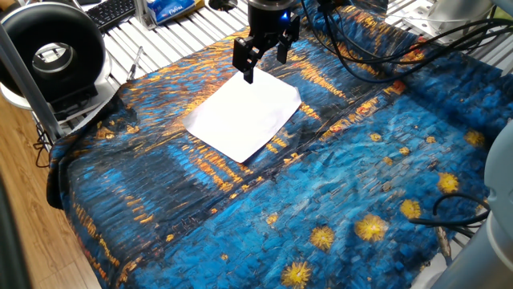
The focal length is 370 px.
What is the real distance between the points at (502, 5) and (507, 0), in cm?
1.0
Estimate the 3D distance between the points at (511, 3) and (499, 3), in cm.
1.6
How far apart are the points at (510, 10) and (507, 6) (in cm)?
0.4
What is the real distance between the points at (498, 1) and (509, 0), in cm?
1.3
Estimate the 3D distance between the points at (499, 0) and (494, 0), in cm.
0.9
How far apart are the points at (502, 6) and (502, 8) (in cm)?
0.5
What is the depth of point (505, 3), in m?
0.352
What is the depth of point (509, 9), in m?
0.353
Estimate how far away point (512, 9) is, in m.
0.349
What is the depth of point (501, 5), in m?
0.360
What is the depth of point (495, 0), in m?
0.362
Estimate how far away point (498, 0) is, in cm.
35.7
